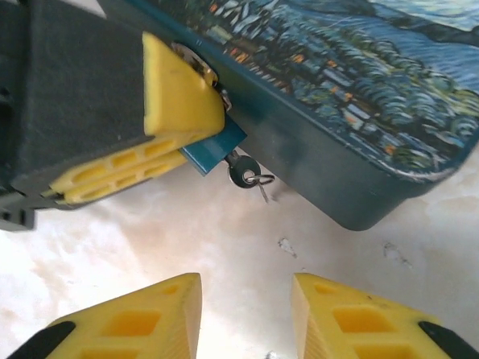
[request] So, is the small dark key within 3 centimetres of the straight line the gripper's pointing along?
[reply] yep
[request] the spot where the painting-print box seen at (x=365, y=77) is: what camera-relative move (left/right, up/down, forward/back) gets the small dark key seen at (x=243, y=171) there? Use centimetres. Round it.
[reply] 3 to the right, 3 up, 4 back
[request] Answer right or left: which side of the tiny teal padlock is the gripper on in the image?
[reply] right
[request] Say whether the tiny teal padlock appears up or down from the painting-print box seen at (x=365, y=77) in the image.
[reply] down
